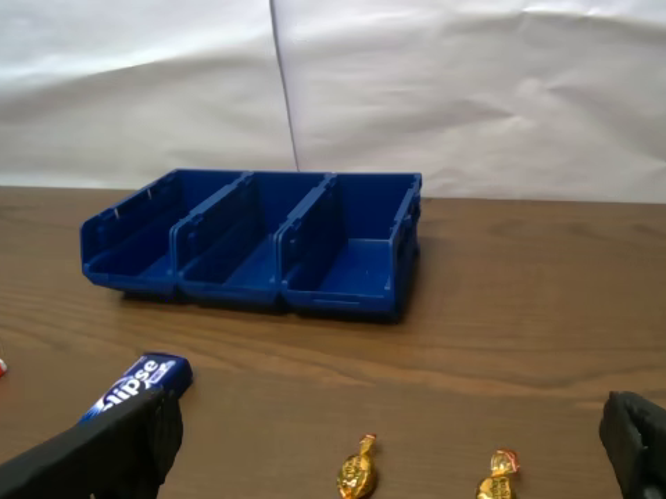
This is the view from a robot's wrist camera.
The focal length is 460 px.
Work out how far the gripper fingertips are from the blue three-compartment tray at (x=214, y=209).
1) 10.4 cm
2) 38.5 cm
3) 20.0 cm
2
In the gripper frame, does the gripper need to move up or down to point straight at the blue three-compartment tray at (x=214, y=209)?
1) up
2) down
2
